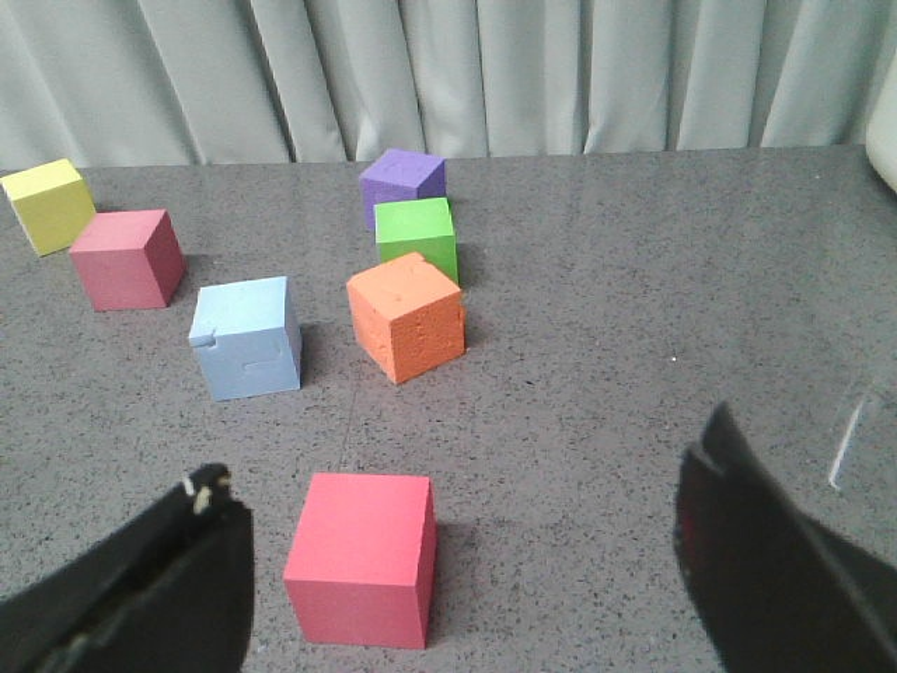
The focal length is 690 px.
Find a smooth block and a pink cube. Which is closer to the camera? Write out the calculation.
Smooth block: pixel (362, 554), depth ≈ 32.4 cm
Pink cube: pixel (126, 255), depth ≈ 55.0 cm
Comparison: 32.4 < 55.0
Answer: smooth block
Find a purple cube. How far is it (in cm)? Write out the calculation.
Position in the image: (400, 175)
Opposite edges: (363, 197), (444, 159)
Size in the image = √((444 - 363)² + (197 - 159)²) = 89 px
Physical size ≈ 8.2 cm
Distance = focal length · physical size / size in the image = 690 · 8.2 / 89 = 63.6 cm
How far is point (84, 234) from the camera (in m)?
0.565
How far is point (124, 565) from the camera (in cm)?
8.3
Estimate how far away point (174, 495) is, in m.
0.101
